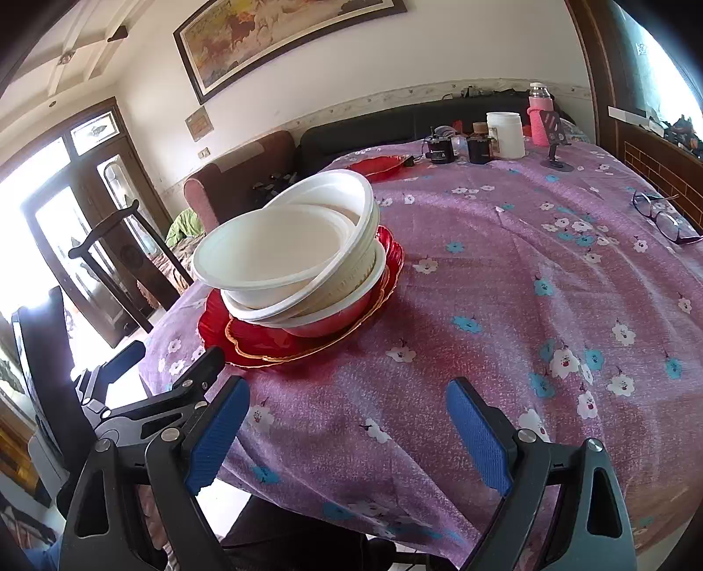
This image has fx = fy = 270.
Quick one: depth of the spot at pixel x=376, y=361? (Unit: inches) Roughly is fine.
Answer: 8 in
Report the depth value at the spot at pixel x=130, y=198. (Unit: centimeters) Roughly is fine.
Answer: 235 cm
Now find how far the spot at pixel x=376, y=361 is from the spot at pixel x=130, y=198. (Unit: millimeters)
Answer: 3722 mm
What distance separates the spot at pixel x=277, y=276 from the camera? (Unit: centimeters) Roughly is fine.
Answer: 21 cm
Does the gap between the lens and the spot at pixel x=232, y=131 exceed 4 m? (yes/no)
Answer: No
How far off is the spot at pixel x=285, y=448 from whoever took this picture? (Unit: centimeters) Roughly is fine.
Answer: 16 cm
